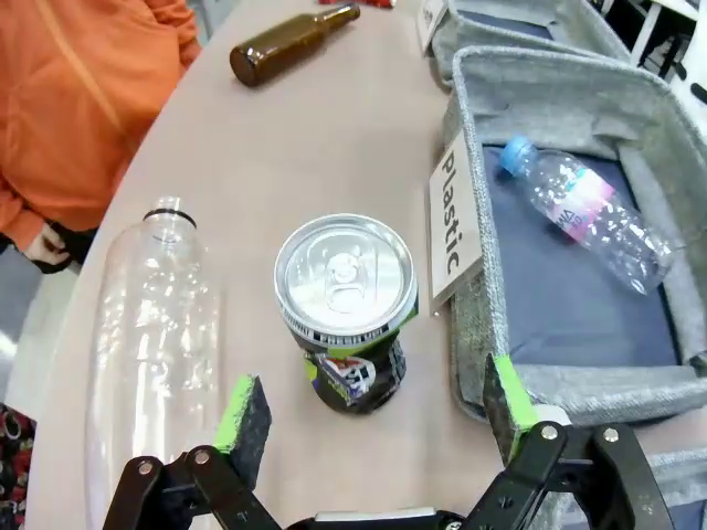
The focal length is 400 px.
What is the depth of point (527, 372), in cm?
23.6
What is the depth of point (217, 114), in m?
0.39
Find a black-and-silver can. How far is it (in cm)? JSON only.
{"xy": [345, 275], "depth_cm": 14.9}
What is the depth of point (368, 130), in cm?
37.3
